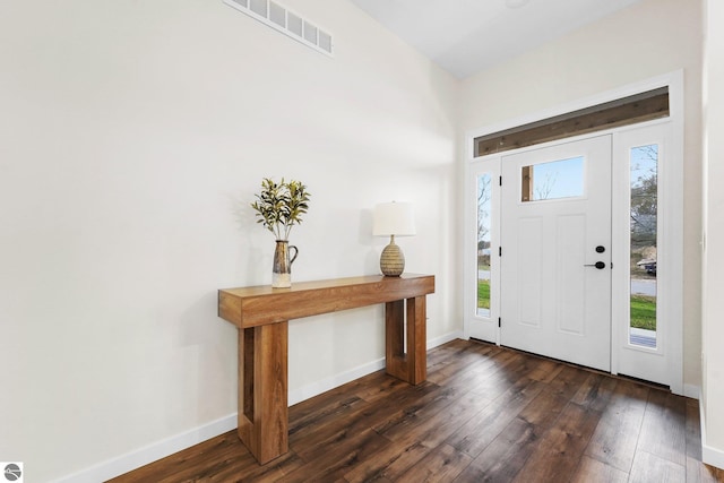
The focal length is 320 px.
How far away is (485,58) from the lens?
11.3 feet

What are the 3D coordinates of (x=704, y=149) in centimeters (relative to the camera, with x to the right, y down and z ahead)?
(225, -60, 207)

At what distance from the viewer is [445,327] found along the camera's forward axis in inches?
143

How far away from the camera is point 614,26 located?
109 inches

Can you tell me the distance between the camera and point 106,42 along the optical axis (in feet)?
5.21

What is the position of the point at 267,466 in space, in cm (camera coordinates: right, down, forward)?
(-49, 117, 164)

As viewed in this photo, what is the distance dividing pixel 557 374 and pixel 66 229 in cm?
357

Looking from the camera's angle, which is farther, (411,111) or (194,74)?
(411,111)

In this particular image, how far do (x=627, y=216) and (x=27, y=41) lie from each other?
158 inches

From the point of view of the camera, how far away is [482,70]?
12.0ft

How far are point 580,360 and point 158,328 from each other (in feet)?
11.3

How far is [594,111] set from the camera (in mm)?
2930

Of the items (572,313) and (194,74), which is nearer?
(194,74)

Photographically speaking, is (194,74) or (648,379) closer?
(194,74)

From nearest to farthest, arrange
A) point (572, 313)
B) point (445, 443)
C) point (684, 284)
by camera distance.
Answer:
point (445, 443)
point (684, 284)
point (572, 313)

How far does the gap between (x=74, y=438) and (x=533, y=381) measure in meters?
3.01

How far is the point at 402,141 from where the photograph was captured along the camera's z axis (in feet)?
10.3

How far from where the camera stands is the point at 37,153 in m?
1.42

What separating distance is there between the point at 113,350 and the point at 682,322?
3.78 meters

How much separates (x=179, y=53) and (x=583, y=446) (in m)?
3.21

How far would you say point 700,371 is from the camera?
7.50 feet

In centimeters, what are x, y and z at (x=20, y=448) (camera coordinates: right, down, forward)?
(-149, 90, 137)

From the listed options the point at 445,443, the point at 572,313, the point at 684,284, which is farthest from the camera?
the point at 572,313
